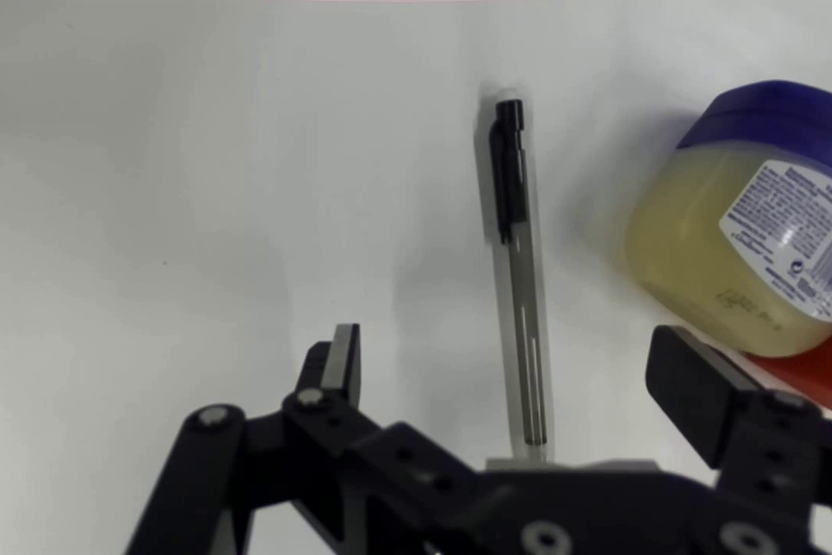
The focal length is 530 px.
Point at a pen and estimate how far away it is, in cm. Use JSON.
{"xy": [510, 125], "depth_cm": 17.4}
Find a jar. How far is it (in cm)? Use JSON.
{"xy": [765, 233], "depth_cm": 14.9}
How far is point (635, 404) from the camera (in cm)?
20.1
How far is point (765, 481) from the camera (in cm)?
8.4
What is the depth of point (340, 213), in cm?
17.5
